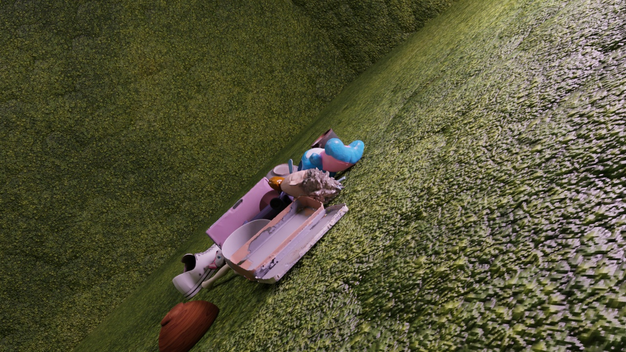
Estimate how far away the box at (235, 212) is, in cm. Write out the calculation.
Opposite edges: (212, 240), (270, 187)
Actual span ≈ 22.1 cm
Apparent span = √((270 - 212)² + (240 - 187)²) = 79 px
Focal length ≈ 450 px
Distance = focal length · actual span / apparent span = 450 · 22.1 / 79 = 125.9 cm
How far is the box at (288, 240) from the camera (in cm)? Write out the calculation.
Opposite edges: (228, 263), (348, 209)
Actual span ≈ 25.4 cm
Apparent span = √((348 - 228)² + (263 - 209)²) = 132 px
Distance = focal length · actual span / apparent span = 450 · 25.4 / 132 = 86.6 cm
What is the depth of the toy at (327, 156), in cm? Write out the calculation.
Opposite edges: (304, 153), (360, 158)
Actual span ≈ 14.8 cm
Apparent span = √((360 - 304)² + (158 - 153)²) = 56 px
Distance = focal length · actual span / apparent span = 450 · 14.8 / 56 = 118.9 cm
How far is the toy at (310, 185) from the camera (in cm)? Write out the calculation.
Opposite edges: (269, 179), (339, 192)
Actual span ≈ 16.0 cm
Apparent span = √((339 - 269)² + (192 - 179)²) = 71 px
Distance = focal length · actual span / apparent span = 450 · 16.0 / 71 = 101.4 cm
